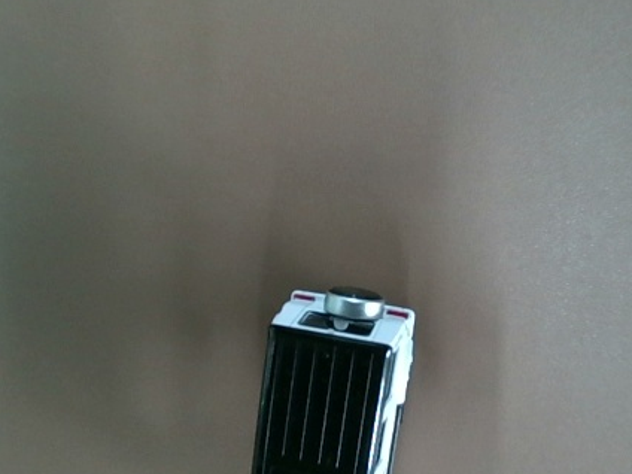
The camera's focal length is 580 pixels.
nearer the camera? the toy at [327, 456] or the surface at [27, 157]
The toy at [327, 456]
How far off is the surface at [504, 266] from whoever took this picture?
220 mm
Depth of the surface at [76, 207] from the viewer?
260 mm
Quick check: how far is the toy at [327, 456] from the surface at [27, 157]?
184 mm
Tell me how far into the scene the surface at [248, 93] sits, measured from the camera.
240 mm
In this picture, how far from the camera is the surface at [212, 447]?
251 mm
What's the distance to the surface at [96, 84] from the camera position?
255 mm
